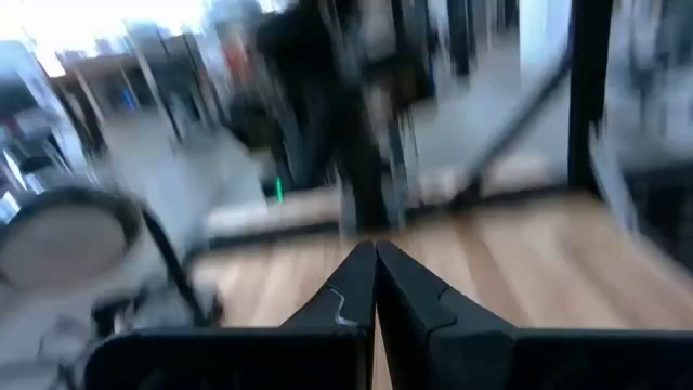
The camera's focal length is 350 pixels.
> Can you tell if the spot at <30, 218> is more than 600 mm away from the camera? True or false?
False.
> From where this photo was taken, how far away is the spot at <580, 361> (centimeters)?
3.6 cm.
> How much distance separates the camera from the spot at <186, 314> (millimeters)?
495 mm.
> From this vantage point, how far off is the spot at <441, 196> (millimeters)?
638 mm.
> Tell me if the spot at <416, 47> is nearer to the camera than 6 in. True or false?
False.
